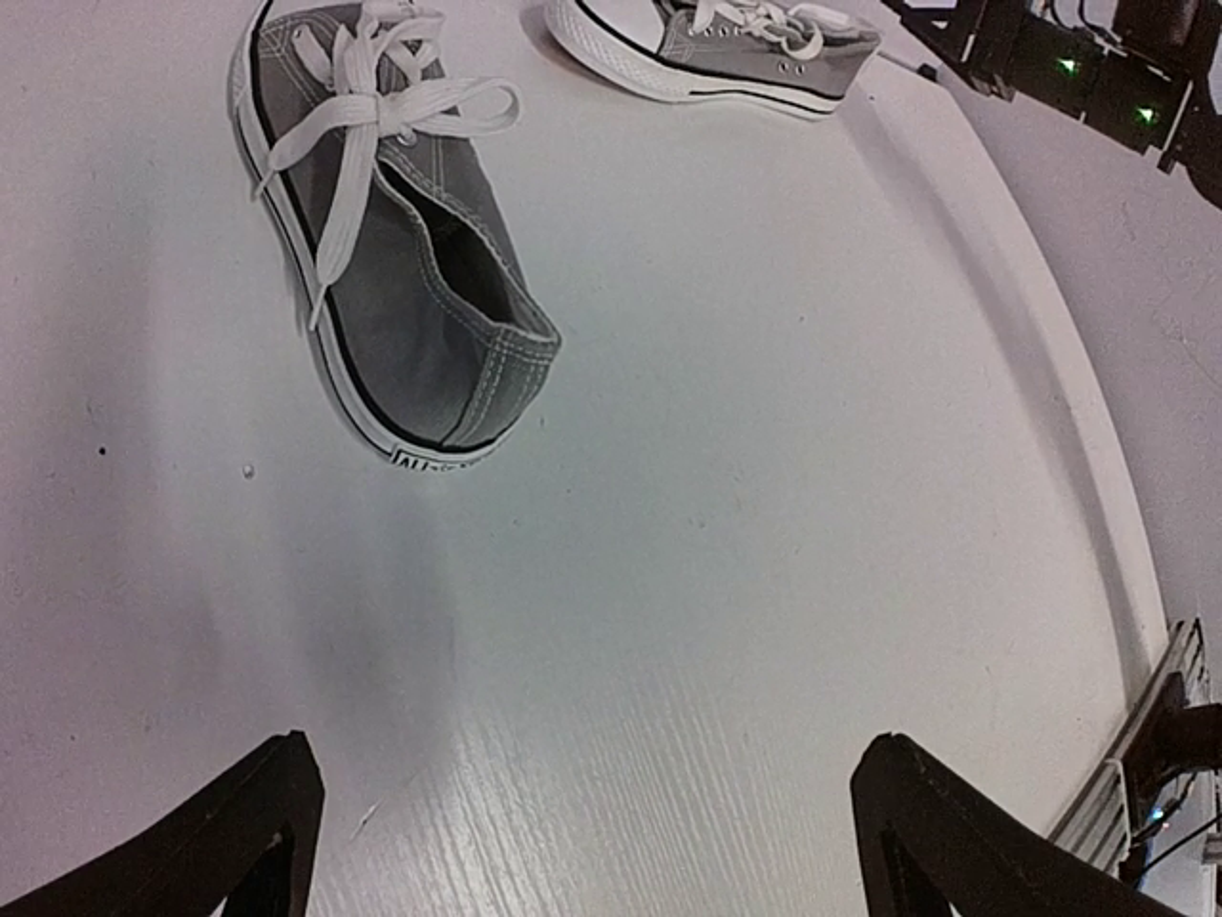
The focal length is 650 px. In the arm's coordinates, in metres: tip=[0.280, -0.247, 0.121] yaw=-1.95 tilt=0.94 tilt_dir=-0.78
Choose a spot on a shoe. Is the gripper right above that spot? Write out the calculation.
Shoe: pixel (795, 58)
Going straight down, the gripper lands at: (423, 733)
Gap right in the image ≈ 0.176 m
Gap up in the image ≈ 0.385 m
Image right, in the arm's axes = (cos(yaw), sin(yaw)) = (cos(-1.95), sin(-1.95)) = (-0.370, -0.929)
Image up, in the arm's axes = (-sin(yaw), cos(yaw)) = (0.929, -0.370)
Move = gap right × image right + gap up × image up = 0.176 × (-0.370, -0.929) + 0.385 × (0.929, -0.370) = (0.293, -0.306) m
Goal = tip + move = (0.280, -0.247) + (0.293, -0.306) = (0.573, -0.553) m
Distance to move = √(0.293² + (-0.306)²) = 0.424 m
Lined up (within 0.02 m)? 0.424 ≥ 0.02, so no
